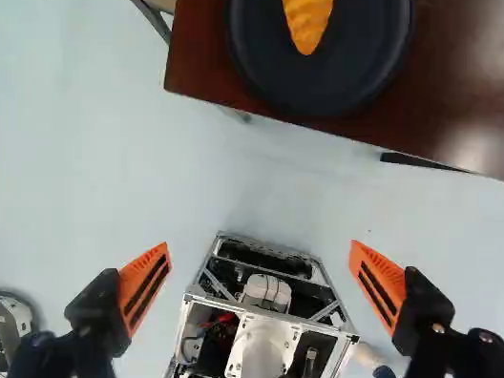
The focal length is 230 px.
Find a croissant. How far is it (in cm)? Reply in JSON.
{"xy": [307, 6], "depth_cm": 27.6}
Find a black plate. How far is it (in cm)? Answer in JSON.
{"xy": [346, 88], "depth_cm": 33.4}
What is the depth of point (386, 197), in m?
1.074
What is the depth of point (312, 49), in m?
0.304
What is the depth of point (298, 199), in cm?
109.3
